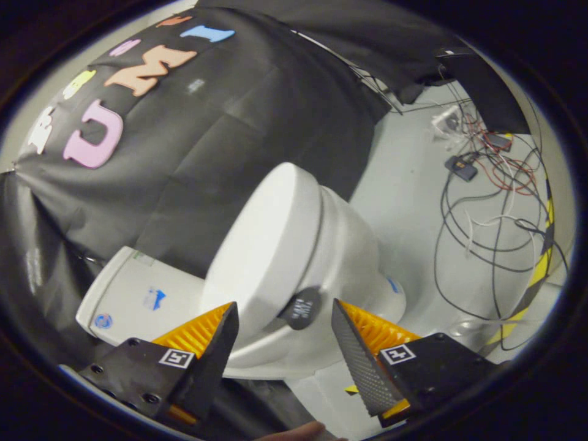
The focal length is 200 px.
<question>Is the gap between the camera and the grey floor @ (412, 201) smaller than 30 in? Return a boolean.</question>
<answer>true</answer>
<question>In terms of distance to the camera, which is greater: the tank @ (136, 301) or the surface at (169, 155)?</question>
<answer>surface at (169, 155)</answer>
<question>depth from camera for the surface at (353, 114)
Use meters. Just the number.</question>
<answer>0.758</answer>
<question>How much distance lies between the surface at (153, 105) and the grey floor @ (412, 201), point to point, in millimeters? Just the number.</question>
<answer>999</answer>
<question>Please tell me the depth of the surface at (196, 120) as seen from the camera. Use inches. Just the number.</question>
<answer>22.0</answer>
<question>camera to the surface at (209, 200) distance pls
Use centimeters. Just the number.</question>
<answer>65.7</answer>
